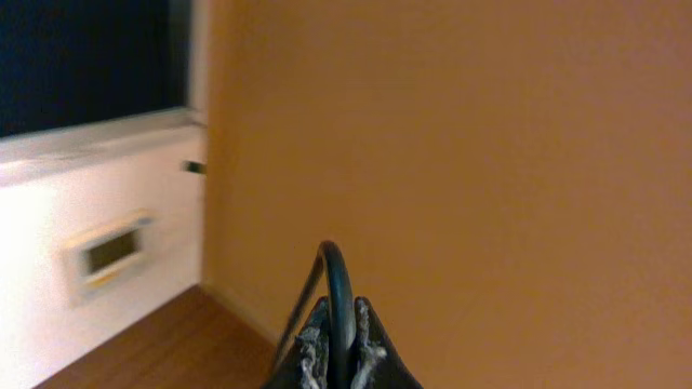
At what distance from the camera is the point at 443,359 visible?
50.0cm

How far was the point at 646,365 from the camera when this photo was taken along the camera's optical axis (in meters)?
0.36

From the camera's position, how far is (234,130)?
0.57m

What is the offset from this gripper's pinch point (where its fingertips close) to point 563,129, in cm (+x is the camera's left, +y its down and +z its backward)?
(-21.1, -9.6, -23.9)

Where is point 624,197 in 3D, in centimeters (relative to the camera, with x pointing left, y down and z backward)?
(-26.2, 0.4, -32.4)

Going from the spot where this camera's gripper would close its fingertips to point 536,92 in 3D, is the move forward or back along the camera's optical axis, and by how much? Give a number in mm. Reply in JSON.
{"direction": "forward", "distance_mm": 241}

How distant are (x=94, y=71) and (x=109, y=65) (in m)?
0.02

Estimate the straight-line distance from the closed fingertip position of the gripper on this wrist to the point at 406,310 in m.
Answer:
0.44

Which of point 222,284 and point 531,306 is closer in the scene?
point 531,306

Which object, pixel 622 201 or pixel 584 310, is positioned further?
pixel 584 310

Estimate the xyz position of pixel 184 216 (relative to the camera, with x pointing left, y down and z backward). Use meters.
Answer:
(0.293, 0.044, -0.646)

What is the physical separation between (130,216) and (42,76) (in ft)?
0.72

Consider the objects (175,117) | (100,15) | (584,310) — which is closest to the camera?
(584,310)

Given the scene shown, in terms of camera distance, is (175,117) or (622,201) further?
(175,117)

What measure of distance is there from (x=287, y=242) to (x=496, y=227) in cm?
33.6

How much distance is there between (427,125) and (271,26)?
0.833 ft

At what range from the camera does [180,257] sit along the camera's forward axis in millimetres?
692

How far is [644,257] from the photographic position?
0.34 m

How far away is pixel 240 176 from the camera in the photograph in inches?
23.72

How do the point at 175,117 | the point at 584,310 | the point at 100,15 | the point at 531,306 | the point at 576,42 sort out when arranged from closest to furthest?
the point at 576,42 < the point at 584,310 < the point at 531,306 < the point at 100,15 < the point at 175,117

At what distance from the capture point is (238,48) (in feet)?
1.69

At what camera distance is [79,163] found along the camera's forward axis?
0.45m

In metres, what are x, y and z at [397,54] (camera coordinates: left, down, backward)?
(-0.061, -0.156, -0.396)

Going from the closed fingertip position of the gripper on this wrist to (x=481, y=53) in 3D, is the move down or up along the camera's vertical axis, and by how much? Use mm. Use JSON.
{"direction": "up", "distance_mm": 175}

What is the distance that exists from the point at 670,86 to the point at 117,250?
2.286 ft

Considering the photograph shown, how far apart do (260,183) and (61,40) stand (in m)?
0.31

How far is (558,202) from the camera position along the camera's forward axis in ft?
1.18
